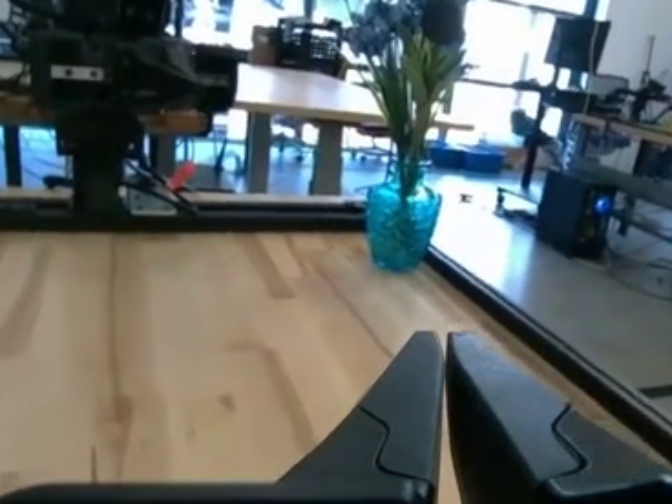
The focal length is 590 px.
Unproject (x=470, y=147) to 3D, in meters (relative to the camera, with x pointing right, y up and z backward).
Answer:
(1.165, 0.908, -5.077)

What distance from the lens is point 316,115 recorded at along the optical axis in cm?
170.5

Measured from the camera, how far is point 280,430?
0.391 metres

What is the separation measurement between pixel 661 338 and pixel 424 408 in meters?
2.914

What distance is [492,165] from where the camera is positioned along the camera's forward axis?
5.082 meters

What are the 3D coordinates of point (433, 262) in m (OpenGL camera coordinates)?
(0.119, -0.012, -0.713)

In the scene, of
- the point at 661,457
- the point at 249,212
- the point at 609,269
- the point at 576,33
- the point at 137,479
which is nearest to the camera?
the point at 137,479

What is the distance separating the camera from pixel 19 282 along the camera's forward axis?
0.571m

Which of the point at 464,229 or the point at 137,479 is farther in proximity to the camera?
the point at 464,229

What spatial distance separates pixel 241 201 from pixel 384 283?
0.281m

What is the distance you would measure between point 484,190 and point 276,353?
456.8cm

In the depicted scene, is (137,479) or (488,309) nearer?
(137,479)

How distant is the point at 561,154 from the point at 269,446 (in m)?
4.181

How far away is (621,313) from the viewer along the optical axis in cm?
282.4

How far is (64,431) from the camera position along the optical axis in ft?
1.229

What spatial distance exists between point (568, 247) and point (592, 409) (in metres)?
3.342

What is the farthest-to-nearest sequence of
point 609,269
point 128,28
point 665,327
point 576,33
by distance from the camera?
1. point 576,33
2. point 609,269
3. point 665,327
4. point 128,28

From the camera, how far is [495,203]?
4531mm

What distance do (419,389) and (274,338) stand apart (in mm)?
441

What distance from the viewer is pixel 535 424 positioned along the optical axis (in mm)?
68

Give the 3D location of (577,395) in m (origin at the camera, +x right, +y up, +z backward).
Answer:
(0.194, -0.115, -0.457)

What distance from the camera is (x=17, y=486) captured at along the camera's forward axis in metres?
0.329
